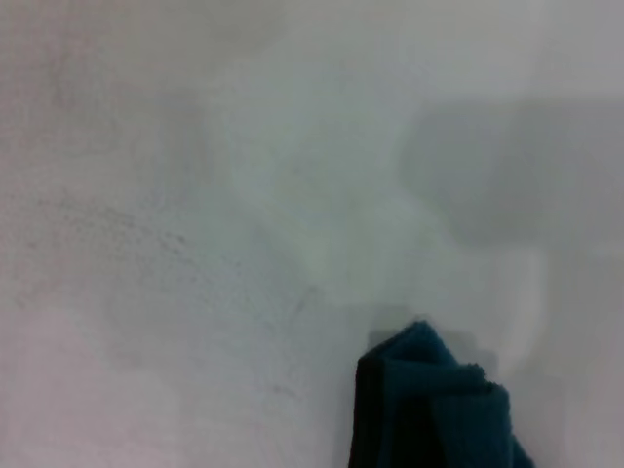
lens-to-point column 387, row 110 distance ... 21.9 cm
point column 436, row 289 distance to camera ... 20.8 cm
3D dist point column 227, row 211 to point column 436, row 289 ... 7.8 cm
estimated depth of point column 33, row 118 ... 20.8 cm
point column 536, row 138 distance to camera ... 22.2 cm
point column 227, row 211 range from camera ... 20.7 cm
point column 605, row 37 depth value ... 23.7 cm
